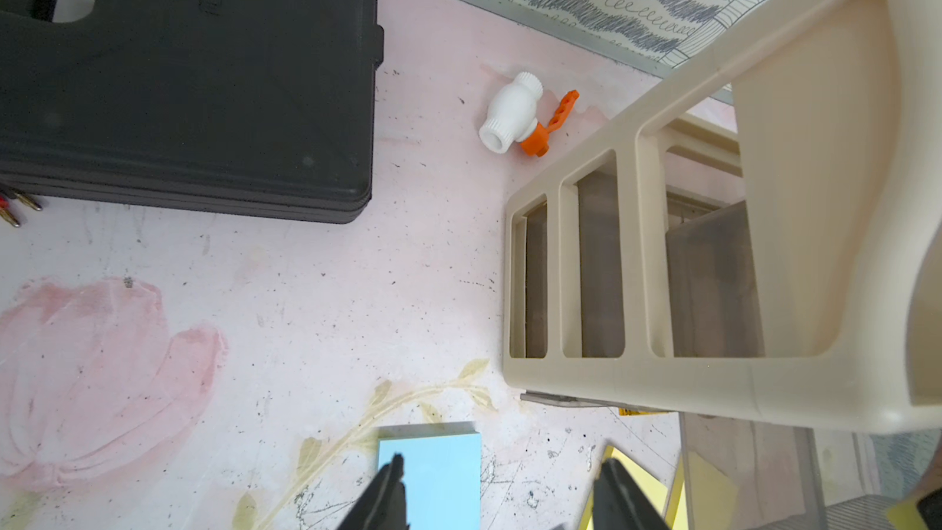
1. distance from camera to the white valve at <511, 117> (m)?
The distance from the camera to the white valve at <511, 117> is 0.356m.
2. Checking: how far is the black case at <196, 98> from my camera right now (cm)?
The distance between the lens and the black case at <196, 98> is 21.8cm.
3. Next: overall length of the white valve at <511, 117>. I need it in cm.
Taking its longest dimension, the white valve at <511, 117> measures about 7.5cm.
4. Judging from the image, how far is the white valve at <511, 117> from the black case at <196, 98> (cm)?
Measured in 3D, the distance from the white valve at <511, 117> to the black case at <196, 98> is 22.6cm.
